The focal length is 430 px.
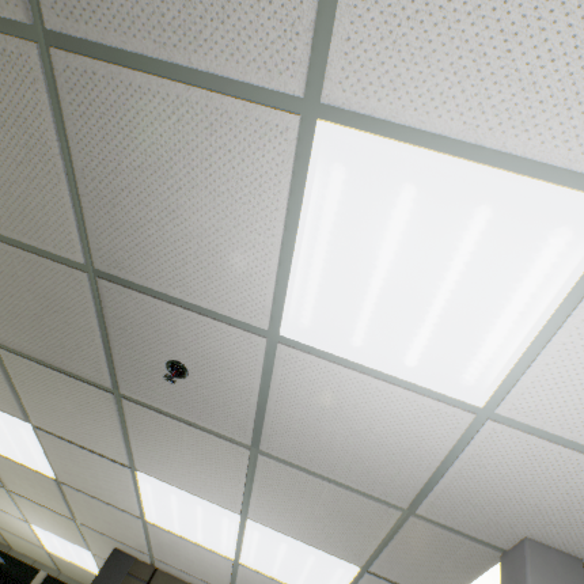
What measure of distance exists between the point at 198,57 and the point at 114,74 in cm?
34

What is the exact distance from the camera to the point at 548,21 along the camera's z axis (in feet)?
3.71

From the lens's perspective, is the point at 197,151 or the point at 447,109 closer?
the point at 447,109

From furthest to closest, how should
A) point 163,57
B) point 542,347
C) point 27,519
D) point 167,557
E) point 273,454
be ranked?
point 27,519 > point 167,557 > point 273,454 > point 542,347 > point 163,57

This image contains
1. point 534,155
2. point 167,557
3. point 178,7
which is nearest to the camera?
point 534,155

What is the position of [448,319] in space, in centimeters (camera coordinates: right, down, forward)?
(60, 11, 167)

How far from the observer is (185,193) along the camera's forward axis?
1.77 metres

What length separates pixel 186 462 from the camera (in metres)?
3.05

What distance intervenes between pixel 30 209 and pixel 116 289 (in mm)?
527

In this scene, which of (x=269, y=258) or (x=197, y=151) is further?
(x=269, y=258)

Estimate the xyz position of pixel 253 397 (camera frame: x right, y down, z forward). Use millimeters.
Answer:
(-214, 590, 2349)

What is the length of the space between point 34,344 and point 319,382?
6.47ft

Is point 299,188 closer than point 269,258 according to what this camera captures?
Yes

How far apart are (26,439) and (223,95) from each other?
380 centimetres

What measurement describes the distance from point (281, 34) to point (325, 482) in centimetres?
230

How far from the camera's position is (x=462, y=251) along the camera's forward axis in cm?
151

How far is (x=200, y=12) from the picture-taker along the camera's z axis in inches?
54.9

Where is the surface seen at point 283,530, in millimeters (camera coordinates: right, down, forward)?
(-68, 1837, 3151)

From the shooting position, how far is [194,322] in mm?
2170

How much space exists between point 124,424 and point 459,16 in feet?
9.85

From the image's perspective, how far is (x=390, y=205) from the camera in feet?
4.94

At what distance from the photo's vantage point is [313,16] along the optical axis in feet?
4.26

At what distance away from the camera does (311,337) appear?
77.0 inches
